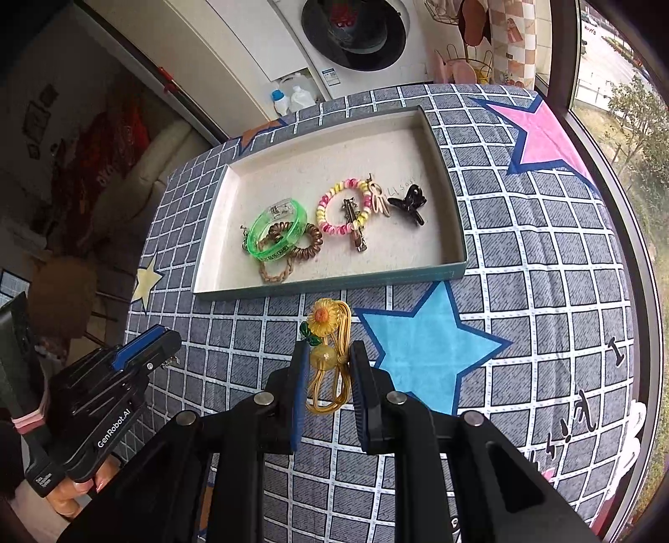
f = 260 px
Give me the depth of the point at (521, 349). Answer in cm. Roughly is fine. 16 centimetres.
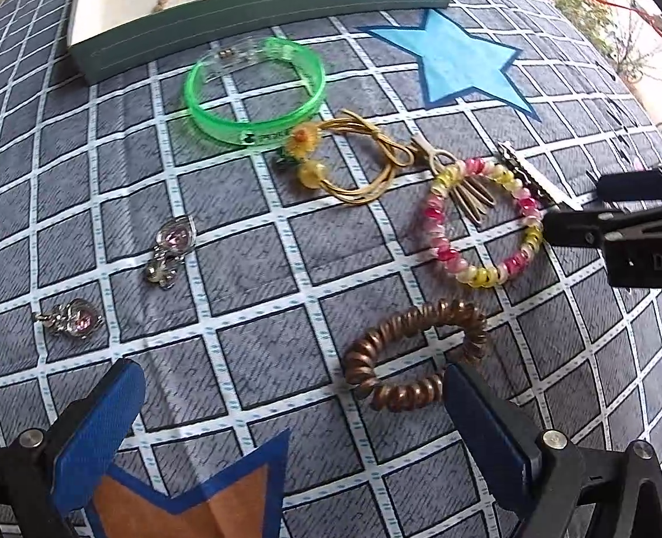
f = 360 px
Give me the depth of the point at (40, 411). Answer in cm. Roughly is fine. 12 centimetres.
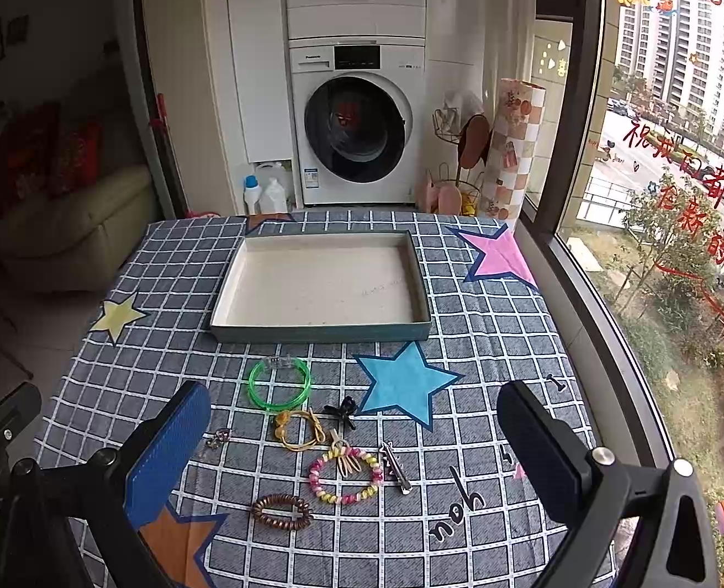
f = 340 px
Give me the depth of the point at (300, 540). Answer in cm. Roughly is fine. 26 centimetres.
